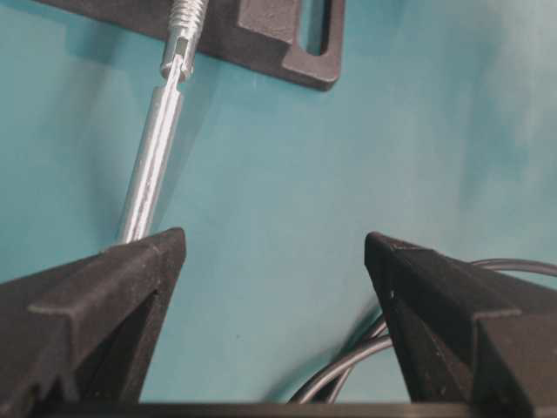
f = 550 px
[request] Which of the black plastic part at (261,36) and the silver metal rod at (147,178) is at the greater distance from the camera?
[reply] the black plastic part
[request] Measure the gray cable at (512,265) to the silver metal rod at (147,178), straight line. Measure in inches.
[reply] 7.0 in
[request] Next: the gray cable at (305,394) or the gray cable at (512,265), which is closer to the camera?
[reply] the gray cable at (305,394)
